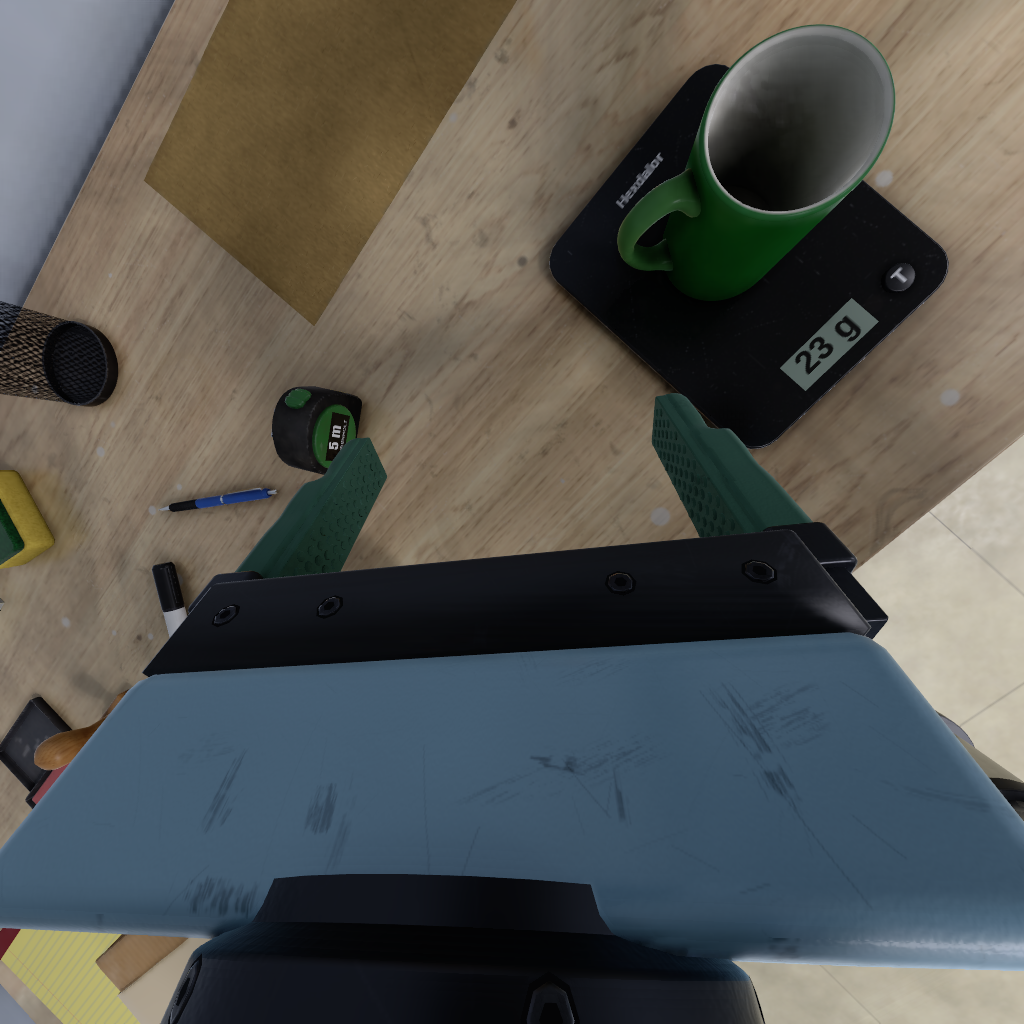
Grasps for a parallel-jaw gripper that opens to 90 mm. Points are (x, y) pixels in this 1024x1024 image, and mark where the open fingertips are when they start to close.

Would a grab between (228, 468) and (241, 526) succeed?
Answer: Yes

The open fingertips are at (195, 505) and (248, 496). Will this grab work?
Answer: No

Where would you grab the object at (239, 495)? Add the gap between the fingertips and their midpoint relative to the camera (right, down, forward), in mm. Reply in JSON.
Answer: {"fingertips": [[214, 483], [221, 516]], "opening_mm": 34, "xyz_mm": [-294, -12, 374]}

